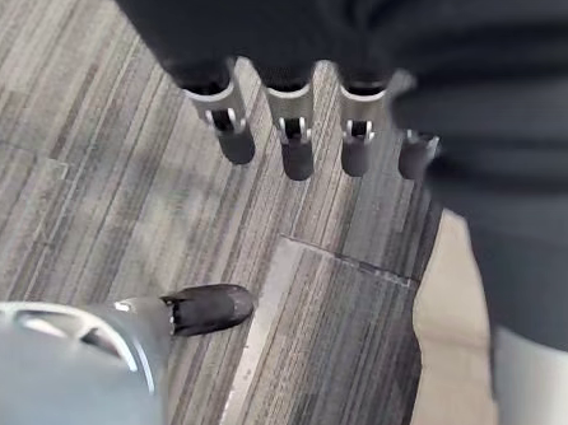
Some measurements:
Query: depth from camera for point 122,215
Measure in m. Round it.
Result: 0.55 m
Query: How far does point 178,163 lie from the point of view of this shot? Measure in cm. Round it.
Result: 56 cm
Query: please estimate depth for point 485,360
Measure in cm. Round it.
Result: 31 cm
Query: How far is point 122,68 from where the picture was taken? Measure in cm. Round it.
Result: 57 cm
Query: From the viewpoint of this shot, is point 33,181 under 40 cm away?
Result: Nope
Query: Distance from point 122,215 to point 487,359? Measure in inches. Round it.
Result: 19 in
